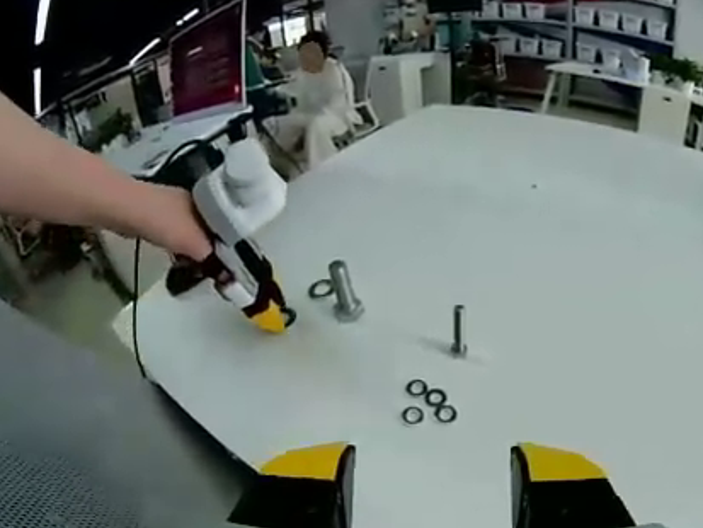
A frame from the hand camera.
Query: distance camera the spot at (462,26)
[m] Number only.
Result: 3.355
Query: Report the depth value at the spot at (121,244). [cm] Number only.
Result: 191.4
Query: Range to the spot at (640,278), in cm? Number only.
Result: 34.5
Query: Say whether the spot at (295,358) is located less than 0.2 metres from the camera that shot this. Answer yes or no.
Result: no
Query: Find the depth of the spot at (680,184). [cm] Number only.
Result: 51.8
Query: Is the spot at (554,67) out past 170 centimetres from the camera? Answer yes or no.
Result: yes
